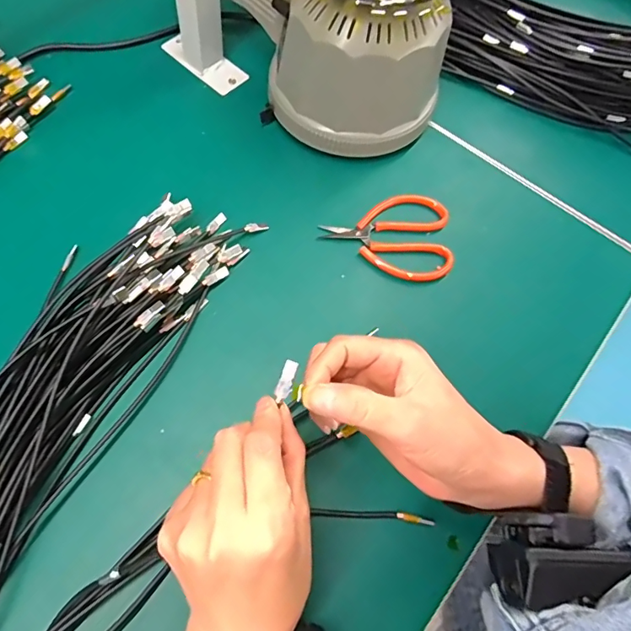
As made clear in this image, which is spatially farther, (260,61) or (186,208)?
(260,61)

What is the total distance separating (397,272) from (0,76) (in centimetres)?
41.7

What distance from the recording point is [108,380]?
1.153 feet

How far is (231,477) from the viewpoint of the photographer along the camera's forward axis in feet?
0.727

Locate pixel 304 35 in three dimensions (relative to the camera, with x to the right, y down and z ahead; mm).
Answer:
(-9, -224, 363)

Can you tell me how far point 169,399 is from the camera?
34.9 centimetres

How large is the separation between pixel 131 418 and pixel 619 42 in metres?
0.564

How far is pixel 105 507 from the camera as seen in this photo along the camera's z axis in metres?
0.326

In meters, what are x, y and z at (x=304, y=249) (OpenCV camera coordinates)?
(-0.010, -0.058, 0.408)

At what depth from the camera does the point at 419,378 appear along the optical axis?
26.8cm

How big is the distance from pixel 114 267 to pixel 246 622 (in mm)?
244

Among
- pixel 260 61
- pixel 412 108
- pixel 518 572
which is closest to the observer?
pixel 518 572

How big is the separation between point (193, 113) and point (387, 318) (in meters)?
0.279

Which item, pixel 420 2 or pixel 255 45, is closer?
pixel 420 2

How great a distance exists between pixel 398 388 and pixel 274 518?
3.93 inches

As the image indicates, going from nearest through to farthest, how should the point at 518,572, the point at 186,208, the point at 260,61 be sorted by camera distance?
the point at 518,572
the point at 186,208
the point at 260,61

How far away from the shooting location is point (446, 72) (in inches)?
19.85

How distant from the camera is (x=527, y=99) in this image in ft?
1.616

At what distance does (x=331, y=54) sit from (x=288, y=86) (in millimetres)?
68

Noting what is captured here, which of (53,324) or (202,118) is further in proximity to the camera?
(202,118)

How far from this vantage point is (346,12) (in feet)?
1.133

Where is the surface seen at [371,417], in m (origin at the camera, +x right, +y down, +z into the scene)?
(0.027, 0.050, 0.246)

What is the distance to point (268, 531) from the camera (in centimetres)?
20.8
